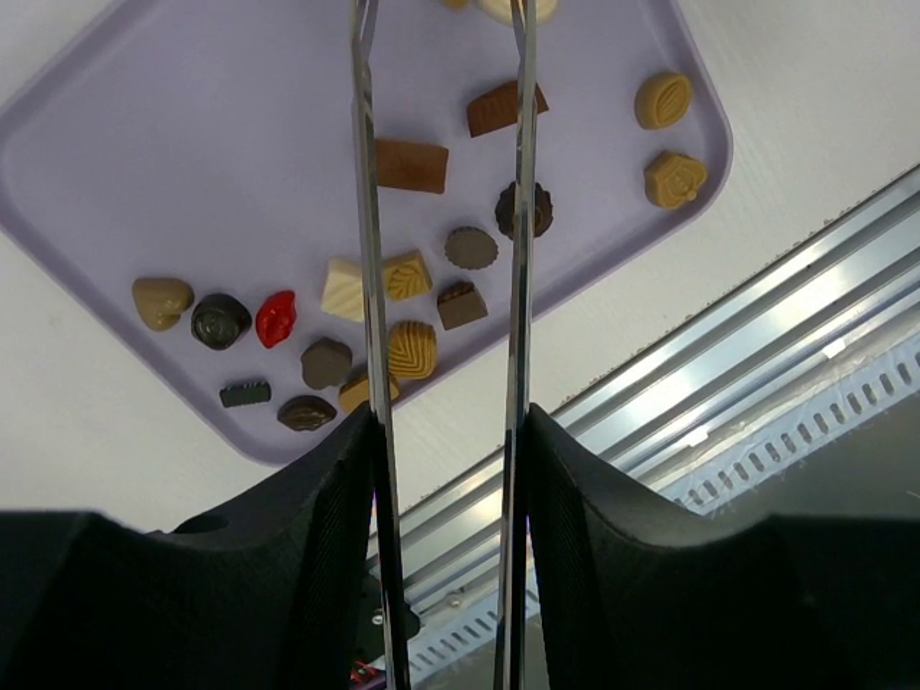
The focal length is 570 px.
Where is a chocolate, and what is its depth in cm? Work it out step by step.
Pixel: (222, 319)
Edge pixels: (200, 302), (237, 340)
Size in pixels = sqrt((237 - 200)^2 + (340 - 302)^2) = 53 px
Physical size ≈ 2.6 cm
Depth = focal length * physical size / size in pixels = 570 * 2.6 / 53 = 28.0 cm
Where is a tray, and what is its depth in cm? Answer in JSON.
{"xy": [180, 147], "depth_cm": 26.2}
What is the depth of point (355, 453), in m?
0.106
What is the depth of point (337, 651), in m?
0.090
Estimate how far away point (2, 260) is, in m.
0.282
